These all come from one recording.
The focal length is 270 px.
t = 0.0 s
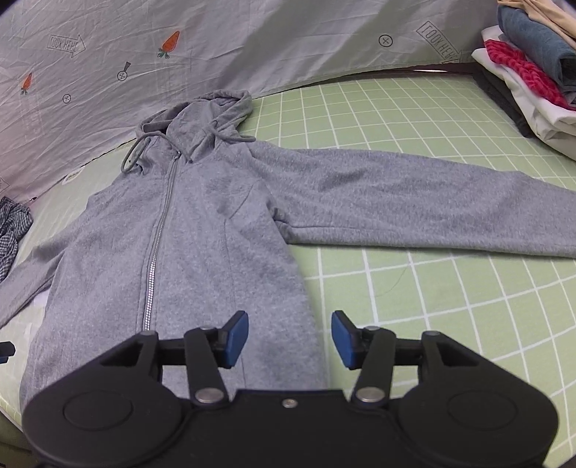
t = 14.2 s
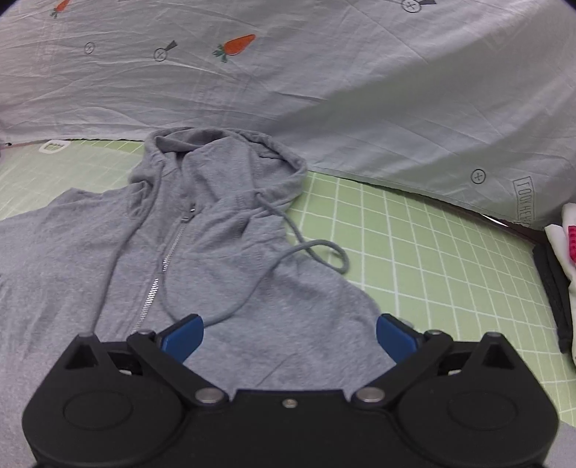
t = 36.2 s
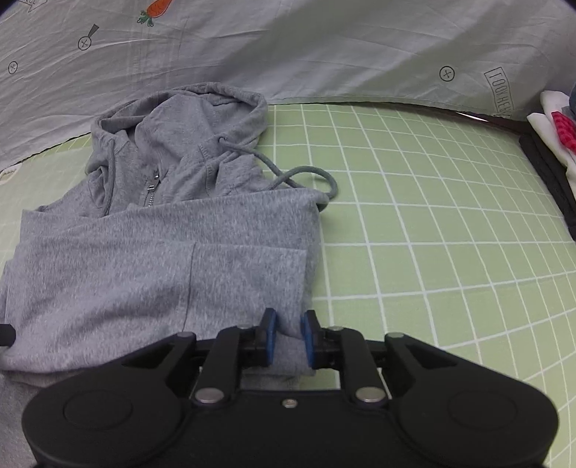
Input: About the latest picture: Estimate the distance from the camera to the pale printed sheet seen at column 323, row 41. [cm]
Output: 31.5
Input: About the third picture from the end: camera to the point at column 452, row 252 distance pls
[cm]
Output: 20.9
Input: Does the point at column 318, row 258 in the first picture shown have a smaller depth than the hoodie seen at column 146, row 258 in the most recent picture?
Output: No
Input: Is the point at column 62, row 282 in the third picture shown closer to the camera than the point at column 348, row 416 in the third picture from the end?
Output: No
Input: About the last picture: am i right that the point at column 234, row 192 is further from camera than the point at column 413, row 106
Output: No
